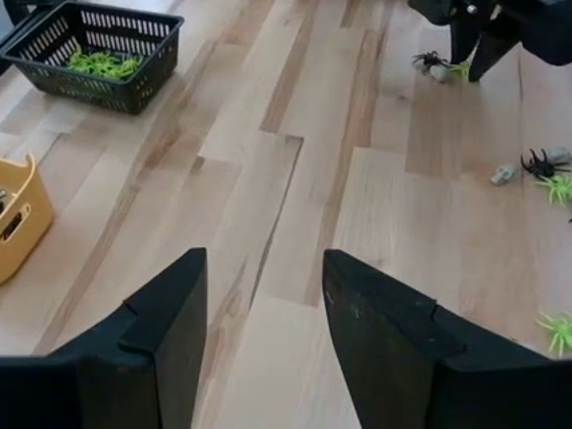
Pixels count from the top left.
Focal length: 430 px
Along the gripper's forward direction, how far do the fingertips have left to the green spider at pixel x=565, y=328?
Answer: ~125 mm.
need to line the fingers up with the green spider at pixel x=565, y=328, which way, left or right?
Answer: Right.
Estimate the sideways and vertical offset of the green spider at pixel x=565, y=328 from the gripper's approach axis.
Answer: Right 199 mm, down 114 mm.
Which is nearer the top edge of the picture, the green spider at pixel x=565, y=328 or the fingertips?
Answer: The fingertips.
